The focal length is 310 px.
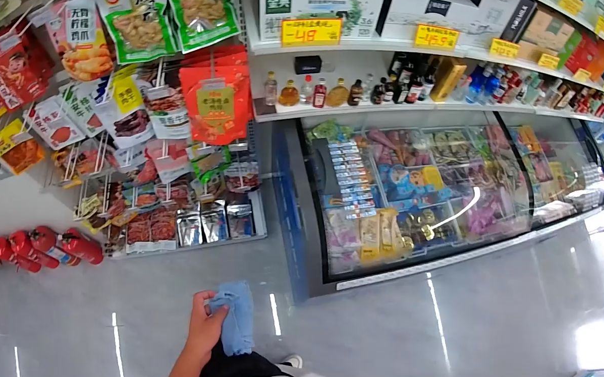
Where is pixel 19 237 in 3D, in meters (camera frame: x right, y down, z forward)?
(-1.462, 0.219, 1.086)

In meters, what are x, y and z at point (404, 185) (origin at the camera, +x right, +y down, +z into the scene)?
(0.400, -0.014, 1.164)

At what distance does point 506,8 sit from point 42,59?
52.35 inches

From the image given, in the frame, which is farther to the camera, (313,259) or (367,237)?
(367,237)

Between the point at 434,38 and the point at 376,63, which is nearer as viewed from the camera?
the point at 434,38

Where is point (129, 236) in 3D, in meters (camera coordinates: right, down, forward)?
(-0.906, 0.238, 1.432)

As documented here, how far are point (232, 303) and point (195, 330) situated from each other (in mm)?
96

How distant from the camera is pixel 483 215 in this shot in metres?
1.201

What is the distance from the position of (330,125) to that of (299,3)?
0.685 m

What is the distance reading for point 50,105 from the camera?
701 millimetres

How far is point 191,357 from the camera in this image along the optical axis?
42.7 centimetres

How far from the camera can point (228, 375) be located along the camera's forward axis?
1.520 ft

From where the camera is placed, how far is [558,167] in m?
1.403

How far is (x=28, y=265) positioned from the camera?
1237mm

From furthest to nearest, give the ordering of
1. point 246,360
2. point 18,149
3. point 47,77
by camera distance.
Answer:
point 18,149
point 47,77
point 246,360

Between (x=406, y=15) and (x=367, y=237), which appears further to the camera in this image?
(x=367, y=237)

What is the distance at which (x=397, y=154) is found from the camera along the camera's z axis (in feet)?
4.189

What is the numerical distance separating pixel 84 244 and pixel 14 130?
0.844 meters

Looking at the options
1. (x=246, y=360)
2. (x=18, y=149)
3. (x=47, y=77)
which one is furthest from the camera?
(x=18, y=149)

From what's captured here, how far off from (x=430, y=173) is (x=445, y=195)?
0.418 ft

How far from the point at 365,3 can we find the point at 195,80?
0.467 meters

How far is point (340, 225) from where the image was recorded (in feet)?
3.501

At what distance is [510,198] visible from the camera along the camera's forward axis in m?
1.271
